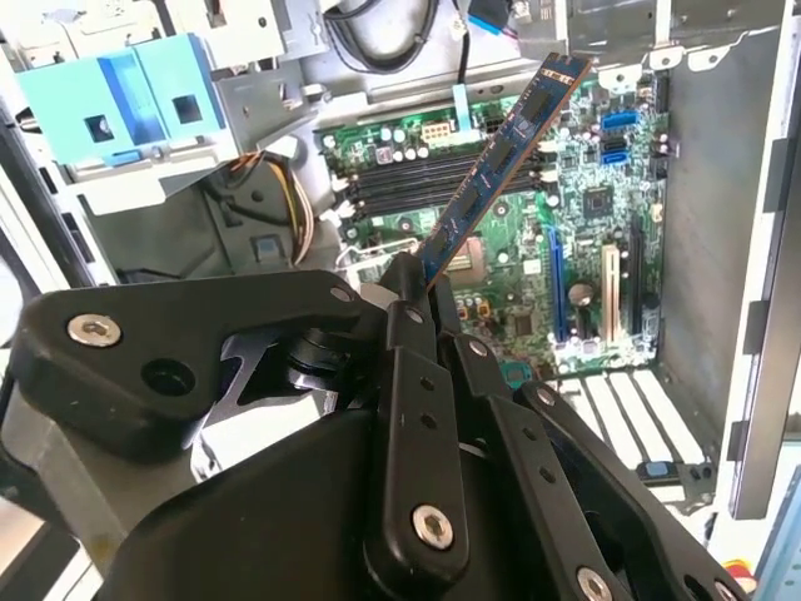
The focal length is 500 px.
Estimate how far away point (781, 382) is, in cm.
25.0
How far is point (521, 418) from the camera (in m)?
0.10
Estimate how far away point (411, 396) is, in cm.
8.8
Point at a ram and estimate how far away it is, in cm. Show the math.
Pixel: (502, 158)
Endpoints: (424, 275), (572, 56)
Apparent size = sqrt((572 - 424)^2 + (275 - 56)^2) = 264 px
Actual size: about 7.0 cm
Distance = focal length * actual size / apparent size = 500 * 7.0 / 264 = 13.3 cm
